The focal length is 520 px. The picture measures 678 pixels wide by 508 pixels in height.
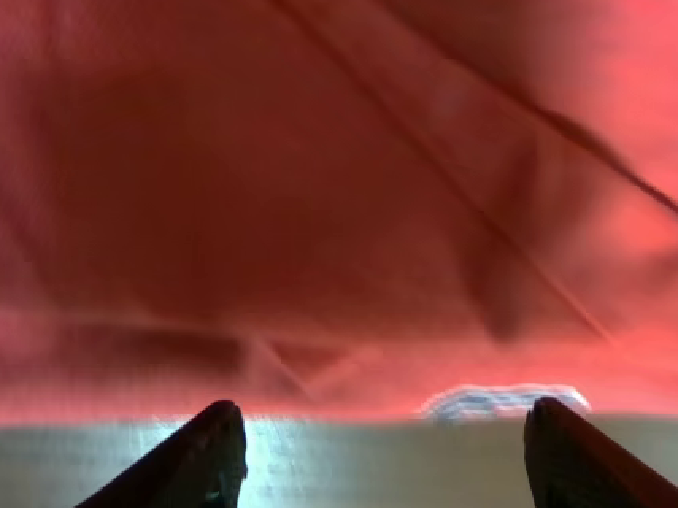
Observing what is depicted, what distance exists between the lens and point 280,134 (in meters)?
0.103

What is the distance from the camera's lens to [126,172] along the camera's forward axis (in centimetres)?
10.0

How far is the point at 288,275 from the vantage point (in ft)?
0.372

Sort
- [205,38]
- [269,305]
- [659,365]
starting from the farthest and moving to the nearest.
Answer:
[659,365] → [269,305] → [205,38]

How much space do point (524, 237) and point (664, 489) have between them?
69 mm

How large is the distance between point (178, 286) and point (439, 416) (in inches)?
2.92

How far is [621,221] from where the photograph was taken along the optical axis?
0.123 meters

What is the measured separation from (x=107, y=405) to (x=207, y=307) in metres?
0.030

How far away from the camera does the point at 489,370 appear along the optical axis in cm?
13.2

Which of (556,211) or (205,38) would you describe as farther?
(556,211)

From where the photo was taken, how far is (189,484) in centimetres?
7.5

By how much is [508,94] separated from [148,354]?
95 millimetres

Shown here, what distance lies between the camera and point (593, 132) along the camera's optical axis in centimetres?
11.7

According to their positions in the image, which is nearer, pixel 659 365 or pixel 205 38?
pixel 205 38

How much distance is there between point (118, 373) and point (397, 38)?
8.9 cm

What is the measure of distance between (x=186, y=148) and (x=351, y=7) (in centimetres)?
4.1

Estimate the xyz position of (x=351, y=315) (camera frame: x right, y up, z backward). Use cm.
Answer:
(0.3, -1.4, -12.0)

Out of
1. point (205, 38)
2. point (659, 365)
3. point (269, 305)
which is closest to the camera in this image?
point (205, 38)

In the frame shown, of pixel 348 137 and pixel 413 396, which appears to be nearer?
pixel 348 137

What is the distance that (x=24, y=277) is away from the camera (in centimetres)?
10.0

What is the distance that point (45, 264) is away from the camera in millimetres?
100

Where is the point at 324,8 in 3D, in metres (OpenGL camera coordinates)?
(-0.003, 0.046, -0.097)

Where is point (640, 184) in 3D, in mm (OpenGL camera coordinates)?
(75, 17, -121)
